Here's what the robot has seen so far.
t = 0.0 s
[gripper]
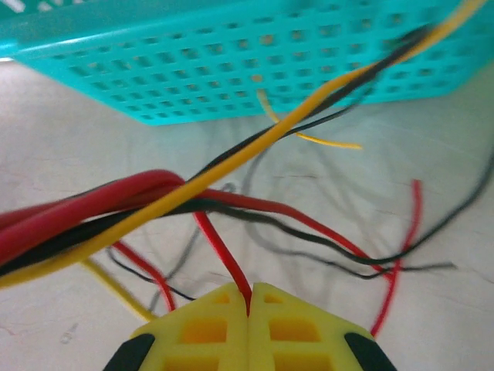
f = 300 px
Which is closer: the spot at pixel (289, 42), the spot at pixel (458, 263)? The spot at pixel (289, 42) is in front.
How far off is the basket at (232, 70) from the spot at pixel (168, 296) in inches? Roughly 4 inches.
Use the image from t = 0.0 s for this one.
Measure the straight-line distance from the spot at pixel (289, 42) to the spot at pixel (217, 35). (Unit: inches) Straight line: 1 inch.
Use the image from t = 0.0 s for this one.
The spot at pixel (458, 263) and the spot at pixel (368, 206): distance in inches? It's about 2 inches.
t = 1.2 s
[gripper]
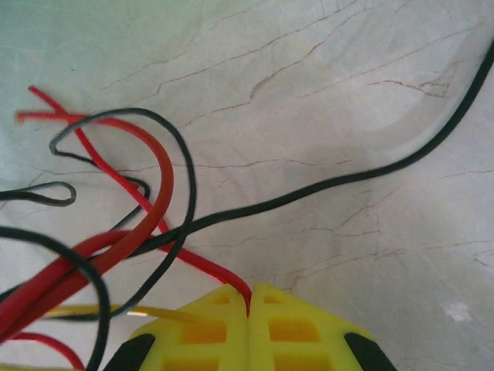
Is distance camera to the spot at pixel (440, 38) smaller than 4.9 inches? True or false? true
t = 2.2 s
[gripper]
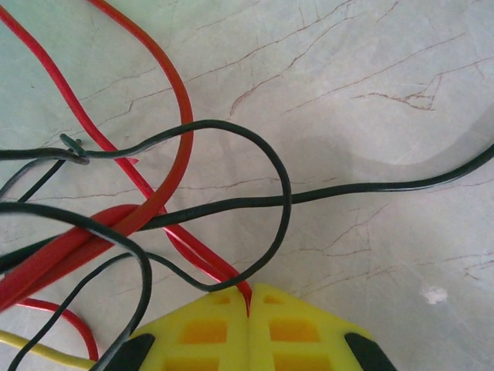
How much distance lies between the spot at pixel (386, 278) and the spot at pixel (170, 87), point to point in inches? About 4 inches, straight-line.
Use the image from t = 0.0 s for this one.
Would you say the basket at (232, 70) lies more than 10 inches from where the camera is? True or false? false
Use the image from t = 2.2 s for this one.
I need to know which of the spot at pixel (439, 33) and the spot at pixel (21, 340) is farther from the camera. It's the spot at pixel (21, 340).
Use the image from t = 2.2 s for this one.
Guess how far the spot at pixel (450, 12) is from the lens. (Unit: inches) Roughly 3 inches.
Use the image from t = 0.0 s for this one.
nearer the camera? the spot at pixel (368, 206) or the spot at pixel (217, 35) The spot at pixel (217, 35) is the nearer one.
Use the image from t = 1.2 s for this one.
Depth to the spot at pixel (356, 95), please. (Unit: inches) About 4 inches.
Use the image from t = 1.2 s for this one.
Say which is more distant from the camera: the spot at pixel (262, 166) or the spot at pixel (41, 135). The spot at pixel (41, 135) is deeper.
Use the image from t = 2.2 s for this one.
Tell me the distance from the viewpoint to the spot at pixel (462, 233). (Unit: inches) I'd estimate 3 inches.
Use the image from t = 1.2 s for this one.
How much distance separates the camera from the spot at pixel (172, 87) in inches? Around 4 inches.
